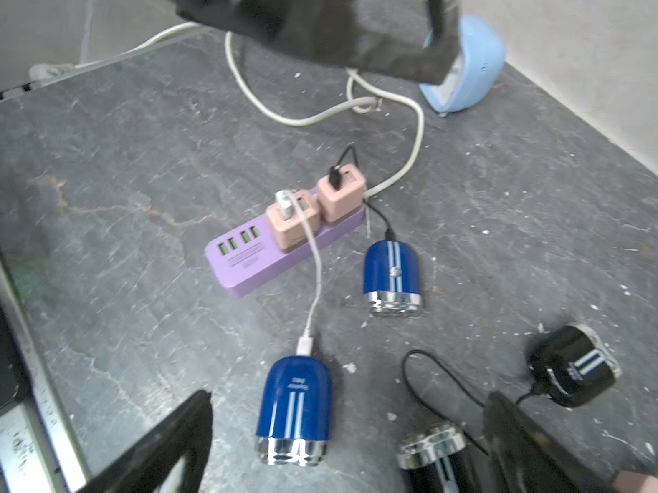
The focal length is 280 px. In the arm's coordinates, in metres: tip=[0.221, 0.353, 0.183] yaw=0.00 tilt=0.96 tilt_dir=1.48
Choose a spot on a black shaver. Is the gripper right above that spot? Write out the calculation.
Black shaver: at (575, 369)
Where the gripper would land: (330, 403)
Offset right in the image: about 0.216 m
Offset up in the image: about 0.027 m
Image right, in the arm's axes = (cos(yaw), sin(yaw)) = (cos(0.00), sin(0.00)) = (1.000, 0.000)
Image up, in the arm's axes = (-sin(yaw), cos(yaw)) = (0.000, 1.000)
Move = offset right * image right + offset up * image up = 0.216 * (1.000, 0.000) + 0.027 * (0.000, 1.000) = (0.216, 0.027) m
Target = tip + move = (0.221, 0.353) + (0.216, 0.027) = (0.437, 0.380) m
Distance to move = sqrt(0.216^2 + 0.027^2) = 0.218 m
Lined up (within 0.02 m)? 0.218 >= 0.02, so no
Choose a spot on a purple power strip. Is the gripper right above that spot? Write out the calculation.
Purple power strip: at (245, 260)
Where the gripper would land: (330, 403)
Offset right in the image: about -0.083 m
Offset up in the image: about 0.106 m
Image right, in the arm's axes = (cos(yaw), sin(yaw)) = (cos(0.00), sin(0.00)) = (1.000, 0.000)
Image up, in the arm's axes = (-sin(yaw), cos(yaw)) = (0.000, 1.000)
Move = offset right * image right + offset up * image up = -0.083 * (1.000, 0.000) + 0.106 * (0.000, 1.000) = (-0.083, 0.106) m
Target = tip + move = (0.221, 0.353) + (-0.083, 0.106) = (0.138, 0.459) m
Distance to move = sqrt((-0.083)^2 + 0.106^2) = 0.135 m
Lined up (within 0.02 m)? 0.135 >= 0.02, so no
